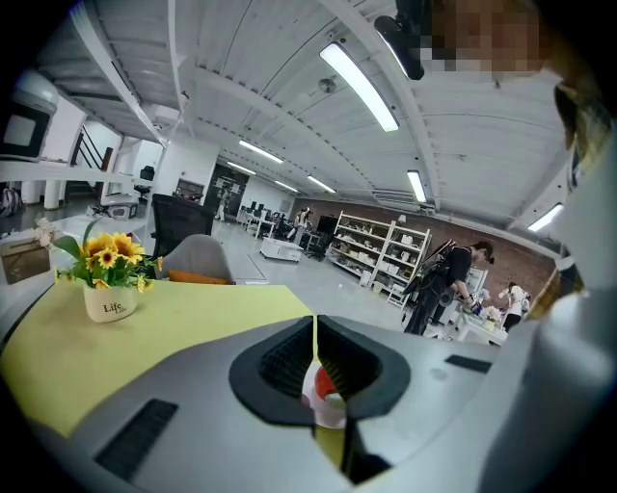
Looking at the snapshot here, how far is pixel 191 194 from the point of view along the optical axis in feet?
12.562

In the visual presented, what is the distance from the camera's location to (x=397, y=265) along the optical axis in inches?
149.37

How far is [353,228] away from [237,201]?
4.189 metres

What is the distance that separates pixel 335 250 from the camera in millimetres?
5006

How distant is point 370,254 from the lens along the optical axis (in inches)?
169.74

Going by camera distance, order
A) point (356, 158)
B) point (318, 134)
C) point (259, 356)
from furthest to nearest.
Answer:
point (356, 158) → point (318, 134) → point (259, 356)

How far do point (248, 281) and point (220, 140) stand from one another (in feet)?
15.529

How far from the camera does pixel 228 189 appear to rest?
462.1 cm

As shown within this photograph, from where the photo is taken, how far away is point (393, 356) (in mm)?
52

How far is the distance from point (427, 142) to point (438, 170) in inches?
40.22

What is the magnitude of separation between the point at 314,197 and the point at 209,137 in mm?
4259

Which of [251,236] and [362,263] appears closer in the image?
[362,263]

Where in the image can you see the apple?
(326, 382)

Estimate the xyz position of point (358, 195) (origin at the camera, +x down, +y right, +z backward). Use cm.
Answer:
(-171.3, 164.7, -475.3)

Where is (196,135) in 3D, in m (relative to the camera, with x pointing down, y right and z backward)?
(-3.512, -3.627, -3.246)

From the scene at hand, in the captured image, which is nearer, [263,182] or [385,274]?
[385,274]

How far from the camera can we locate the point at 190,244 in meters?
0.761

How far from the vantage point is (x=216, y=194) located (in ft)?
14.583
